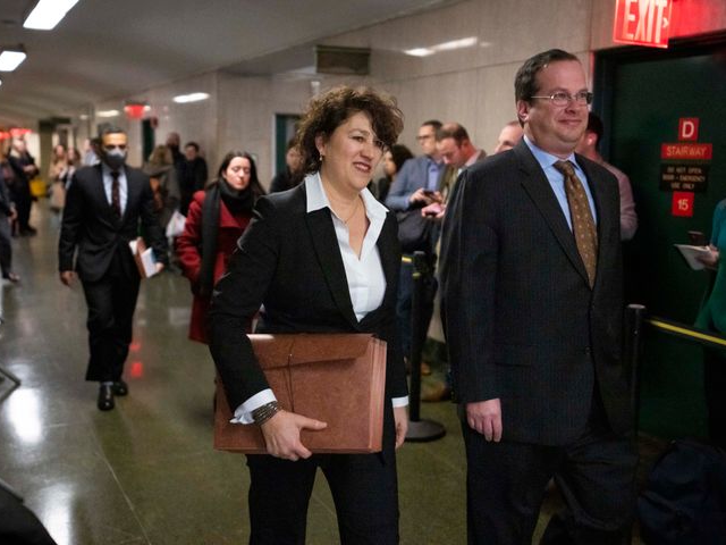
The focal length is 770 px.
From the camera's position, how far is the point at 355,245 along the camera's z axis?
85.9 inches

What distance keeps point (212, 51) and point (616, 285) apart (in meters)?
9.14

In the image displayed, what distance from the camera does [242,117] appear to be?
479 inches

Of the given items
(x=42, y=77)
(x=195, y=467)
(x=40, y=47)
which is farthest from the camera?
(x=42, y=77)

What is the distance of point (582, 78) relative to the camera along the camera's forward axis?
2.37 meters

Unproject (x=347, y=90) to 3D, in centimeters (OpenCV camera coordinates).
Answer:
(-4, -51, 216)

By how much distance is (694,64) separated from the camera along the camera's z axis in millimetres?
4429

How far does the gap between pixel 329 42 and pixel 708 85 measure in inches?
194

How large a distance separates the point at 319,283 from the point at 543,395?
783mm

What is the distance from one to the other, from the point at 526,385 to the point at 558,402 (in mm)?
107

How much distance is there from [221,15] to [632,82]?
15.9 ft

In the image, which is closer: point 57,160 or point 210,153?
point 210,153

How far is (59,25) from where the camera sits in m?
9.43

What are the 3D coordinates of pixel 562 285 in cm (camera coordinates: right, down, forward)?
(59, 4, 230)

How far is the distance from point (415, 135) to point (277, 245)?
16.9 ft

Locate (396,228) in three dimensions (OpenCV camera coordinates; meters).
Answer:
(0.10, -0.13, 2.32)

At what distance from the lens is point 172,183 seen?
36.5 feet

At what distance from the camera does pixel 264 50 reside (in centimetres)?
1009

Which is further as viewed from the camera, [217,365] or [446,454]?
[446,454]

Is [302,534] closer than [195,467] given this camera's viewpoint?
Yes

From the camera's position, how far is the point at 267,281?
6.71 feet

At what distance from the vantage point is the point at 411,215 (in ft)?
18.1

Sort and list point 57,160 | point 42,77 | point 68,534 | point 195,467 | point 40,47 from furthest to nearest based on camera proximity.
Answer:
point 57,160, point 42,77, point 40,47, point 195,467, point 68,534
